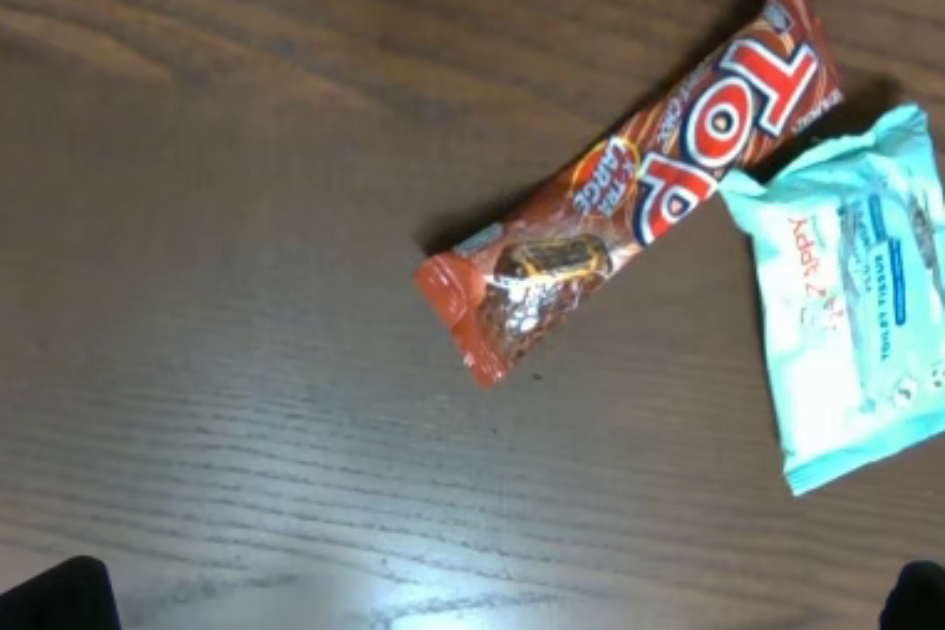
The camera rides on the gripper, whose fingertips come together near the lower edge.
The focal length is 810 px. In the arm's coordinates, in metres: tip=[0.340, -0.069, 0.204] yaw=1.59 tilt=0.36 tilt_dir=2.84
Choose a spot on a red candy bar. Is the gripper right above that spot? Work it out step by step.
Red candy bar: pixel (502, 286)
Spot straight below the gripper: (425, 346)
Gap right in the picture ≈ 0.025 m
Gap up in the picture ≈ 0.026 m
Picture right, in the arm's axes = (cos(yaw), sin(yaw)) = (cos(1.59), sin(1.59)) = (-0.019, 1.000)
Picture up, in the arm's axes = (-sin(yaw), cos(yaw)) = (-1.000, -0.019)
Move = gap right × picture right + gap up × picture up = 0.025 × (-0.019, 1.000) + 0.026 × (-1.000, -0.019) = (-0.026, 0.025) m
Goal = tip + move = (0.340, -0.069) + (-0.026, 0.025) = (0.314, -0.044) m
Length of the move = √((-0.026)² + 0.025²) = 0.036 m
Lined up (within 0.02 m)? 0.036 ≥ 0.02, so no
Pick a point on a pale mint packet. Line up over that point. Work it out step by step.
Pale mint packet: pixel (844, 221)
Spot straight below the gripper: (425, 346)
Gap right in the picture ≈ 0.143 m
Gap up in the picture ≈ 0.049 m
Picture right, in the arm's axes = (cos(yaw), sin(yaw)) = (cos(1.59), sin(1.59)) = (-0.019, 1.000)
Picture up, in the arm's axes = (-sin(yaw), cos(yaw)) = (-1.000, -0.019)
Move = gap right × picture right + gap up × picture up = 0.143 × (-0.019, 1.000) + 0.049 × (-1.000, -0.019) = (-0.052, 0.142) m
Goal = tip + move = (0.340, -0.069) + (-0.052, 0.142) = (0.288, 0.073) m
Length of the move = √((-0.052)² + 0.142²) = 0.151 m
Lined up before the move (within 0.02 m)? 0.151 ≥ 0.02, so no
